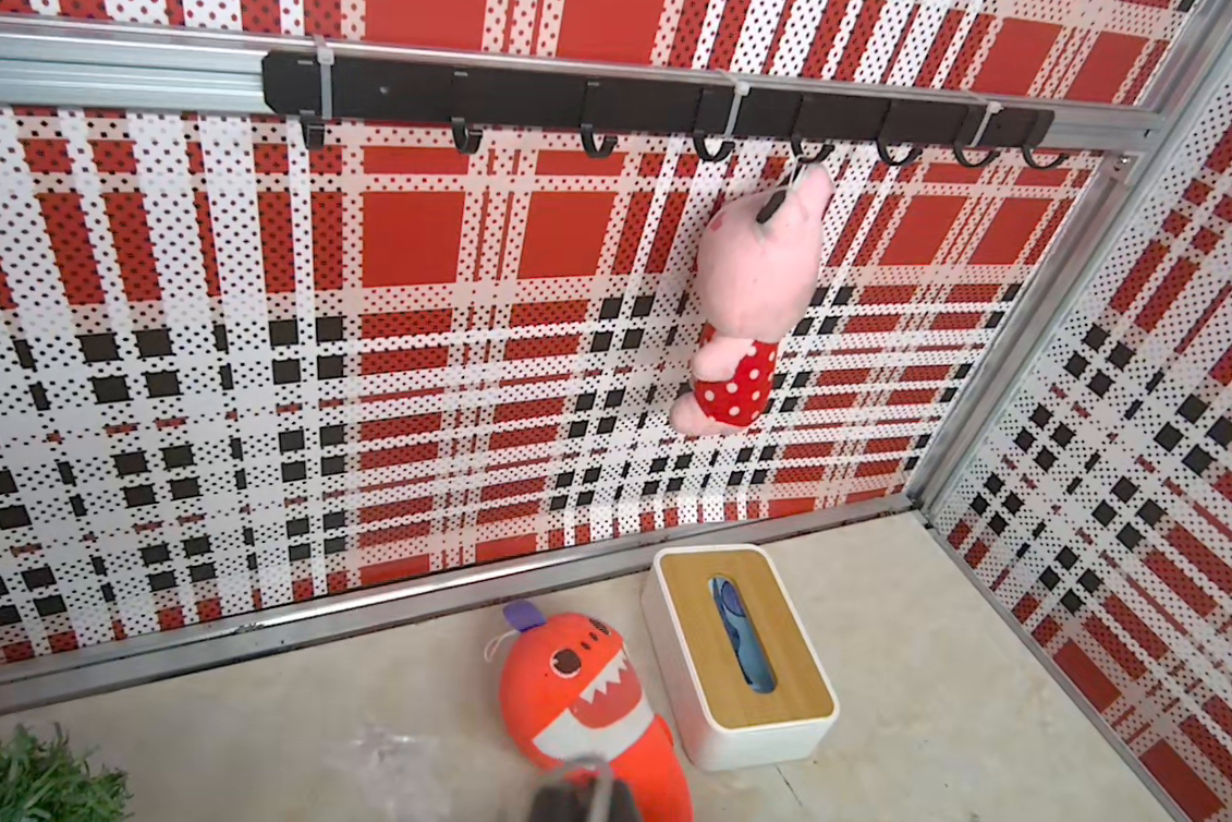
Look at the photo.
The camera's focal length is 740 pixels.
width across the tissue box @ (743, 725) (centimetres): 13.7
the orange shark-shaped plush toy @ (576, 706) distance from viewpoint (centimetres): 54.7
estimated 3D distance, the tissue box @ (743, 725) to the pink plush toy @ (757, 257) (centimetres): 34.8
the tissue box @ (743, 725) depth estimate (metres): 0.594
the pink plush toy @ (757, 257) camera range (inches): 20.0
